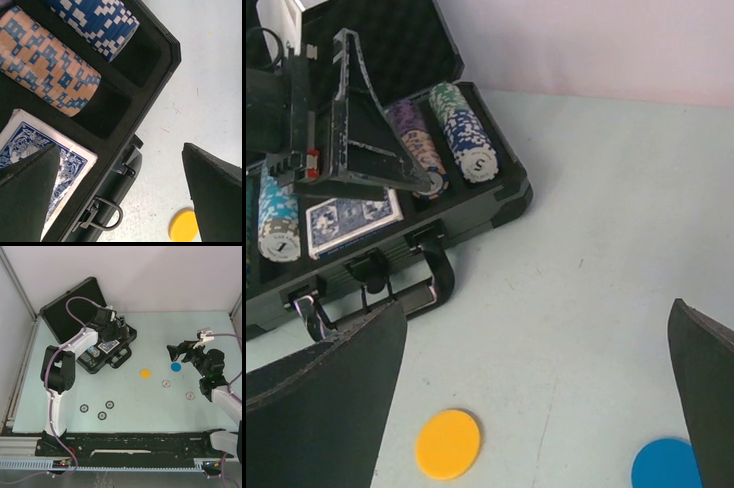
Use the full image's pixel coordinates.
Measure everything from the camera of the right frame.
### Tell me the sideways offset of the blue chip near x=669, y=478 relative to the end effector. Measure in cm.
Estimate: 8.4 centimeters right.

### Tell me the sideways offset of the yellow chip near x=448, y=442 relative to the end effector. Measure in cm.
Estimate: 6.5 centimeters left.

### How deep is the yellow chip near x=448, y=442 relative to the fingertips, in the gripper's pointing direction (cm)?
The yellow chip near x=448, y=442: 3.3 centimeters.

